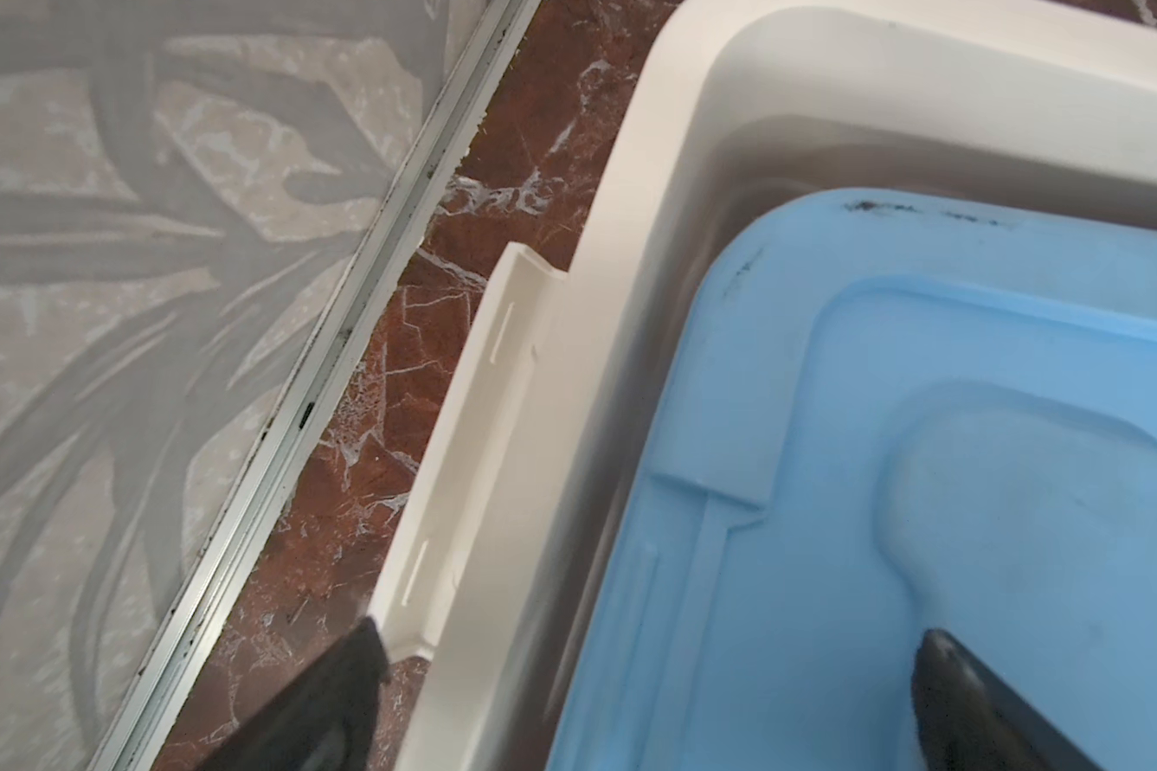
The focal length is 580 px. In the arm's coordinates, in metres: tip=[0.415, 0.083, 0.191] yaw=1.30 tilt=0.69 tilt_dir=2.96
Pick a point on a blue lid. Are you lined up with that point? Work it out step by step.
Blue lid: pixel (1116, 450)
Where the gripper would land if lowered straight down: (642, 650)
Error right in the picture ≈ 0.089 m
Error up in the picture ≈ 0.032 m
Picture right, in the arm's axes = (cos(yaw), sin(yaw)) = (cos(1.30), sin(1.30)) = (0.267, 0.964)
Picture up, in the arm's axes = (-sin(yaw), cos(yaw)) = (-0.964, 0.267)
Move = error right · picture right + error up · picture up = 0.089 · (0.267, 0.964) + 0.032 · (-0.964, 0.267) = (-0.007, 0.094) m
New position = tip + move = (0.415, 0.083) + (-0.007, 0.094) = (0.408, 0.177) m
Length of the move = √((-0.007)² + 0.094²) = 0.094 m
Lined up (within 0.02 m)? 0.094 ≥ 0.02, so no
